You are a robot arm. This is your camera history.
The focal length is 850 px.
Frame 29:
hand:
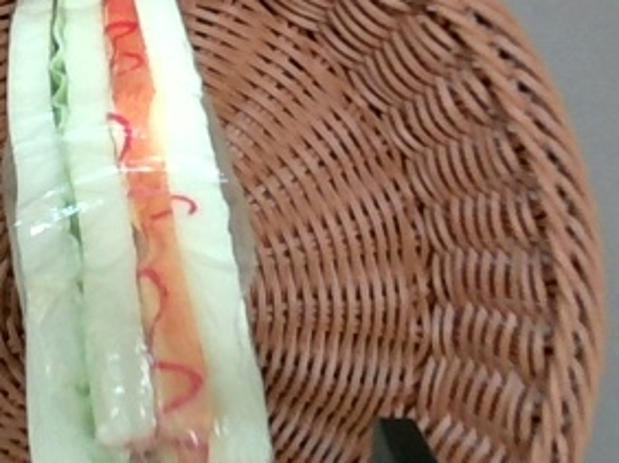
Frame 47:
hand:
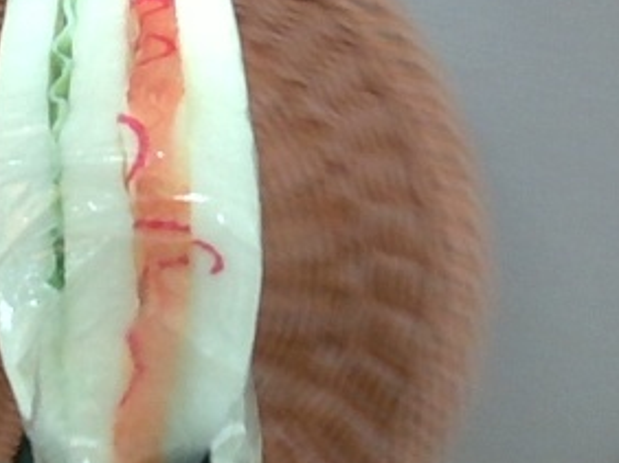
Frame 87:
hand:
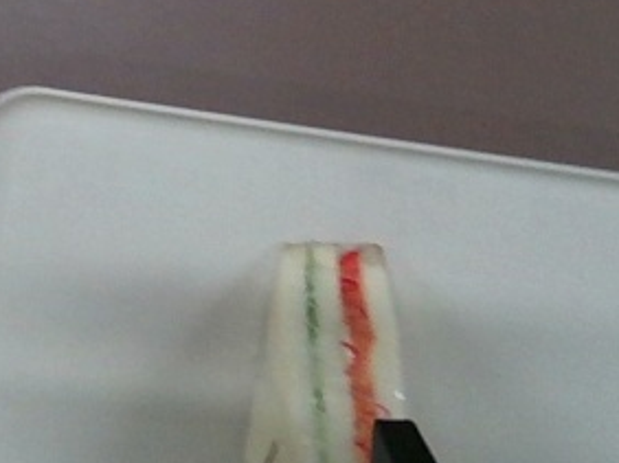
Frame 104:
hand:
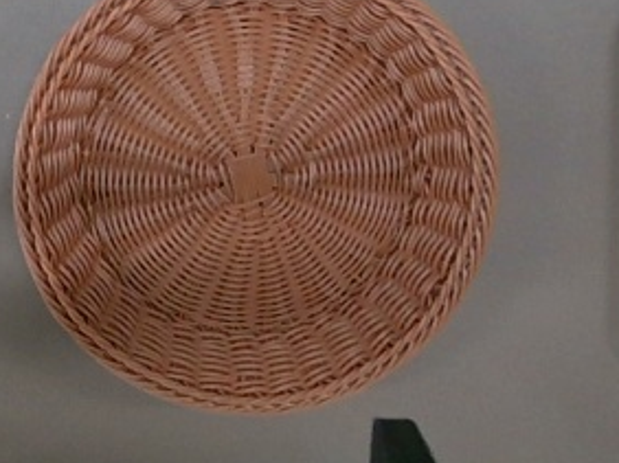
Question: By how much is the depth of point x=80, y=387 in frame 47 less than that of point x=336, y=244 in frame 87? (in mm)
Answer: 286 mm.

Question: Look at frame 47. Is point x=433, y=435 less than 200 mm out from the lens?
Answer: No.

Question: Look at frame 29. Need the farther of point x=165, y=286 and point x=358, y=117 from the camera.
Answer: Point x=358, y=117.

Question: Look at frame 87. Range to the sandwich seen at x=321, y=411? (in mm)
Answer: Roughly 417 mm.

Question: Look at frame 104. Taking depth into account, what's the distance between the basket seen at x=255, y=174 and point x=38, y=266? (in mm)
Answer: Roughly 152 mm.

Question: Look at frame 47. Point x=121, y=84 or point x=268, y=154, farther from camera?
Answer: Point x=268, y=154.

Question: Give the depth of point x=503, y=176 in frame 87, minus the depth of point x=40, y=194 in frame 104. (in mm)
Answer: -79 mm.

